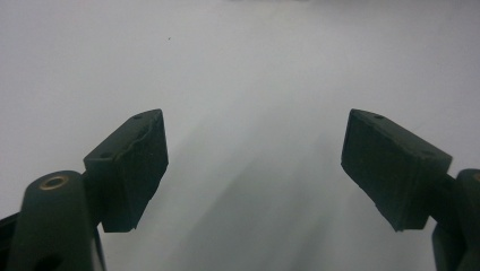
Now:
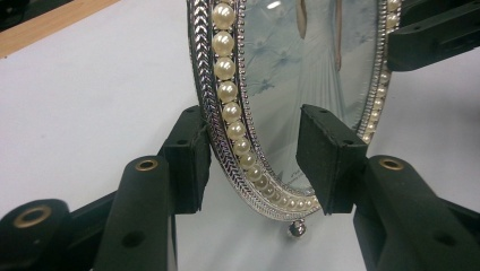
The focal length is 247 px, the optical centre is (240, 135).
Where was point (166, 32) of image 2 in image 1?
out of view
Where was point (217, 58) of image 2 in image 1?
out of view
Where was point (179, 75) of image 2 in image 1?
out of view
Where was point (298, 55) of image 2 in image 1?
out of view
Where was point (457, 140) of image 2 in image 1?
out of view
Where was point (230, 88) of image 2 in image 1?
out of view
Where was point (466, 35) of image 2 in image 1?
out of view
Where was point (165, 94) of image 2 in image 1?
out of view
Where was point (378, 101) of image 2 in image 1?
out of view
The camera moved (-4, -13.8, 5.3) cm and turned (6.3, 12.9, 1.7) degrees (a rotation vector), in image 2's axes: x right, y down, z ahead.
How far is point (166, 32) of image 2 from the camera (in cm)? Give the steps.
Match in image 1: out of view, so can't triangulate
Estimated depth ≈ 29.8 cm
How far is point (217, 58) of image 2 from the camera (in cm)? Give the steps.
Match in image 1: out of view, so can't triangulate
Estimated depth ≈ 7.7 cm
